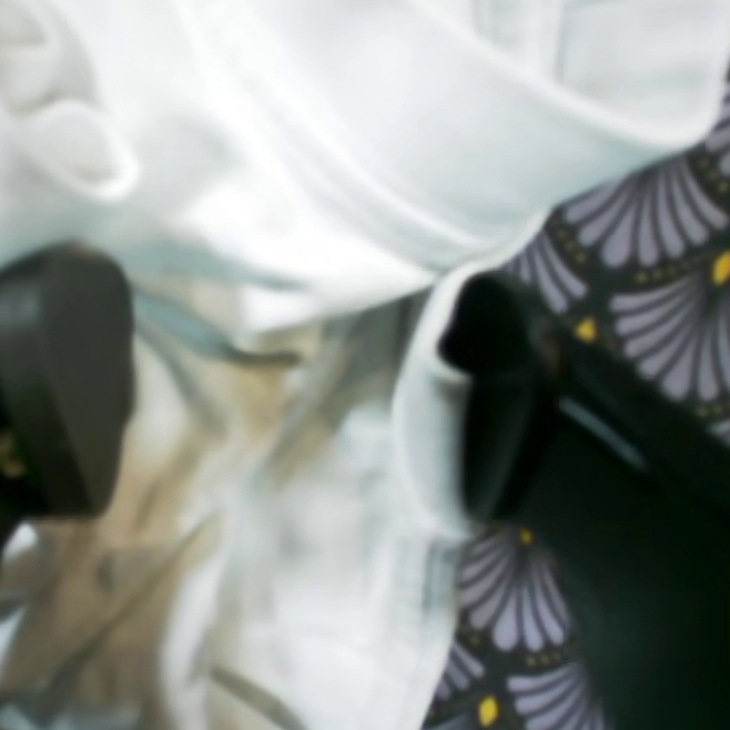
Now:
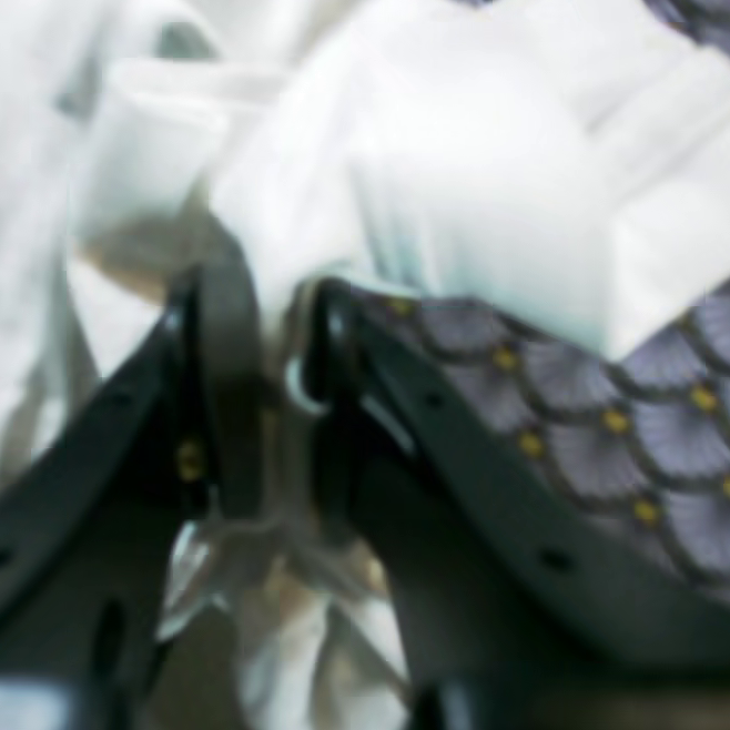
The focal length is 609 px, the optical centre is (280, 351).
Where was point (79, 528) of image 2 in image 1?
on the gripper
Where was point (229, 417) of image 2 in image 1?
moved
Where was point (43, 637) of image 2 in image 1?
on the gripper
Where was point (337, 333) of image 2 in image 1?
on the gripper
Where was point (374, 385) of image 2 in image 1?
on the gripper
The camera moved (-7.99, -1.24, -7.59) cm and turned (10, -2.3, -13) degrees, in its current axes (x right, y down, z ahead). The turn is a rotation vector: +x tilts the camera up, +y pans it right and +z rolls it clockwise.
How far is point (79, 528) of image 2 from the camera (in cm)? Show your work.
In image 1: it moves with the camera, so can't triangulate
Estimated depth ≈ 6.3 cm
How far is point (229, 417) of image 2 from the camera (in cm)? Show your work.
In image 1: it moved, so can't triangulate
Estimated depth ≈ 9.8 cm
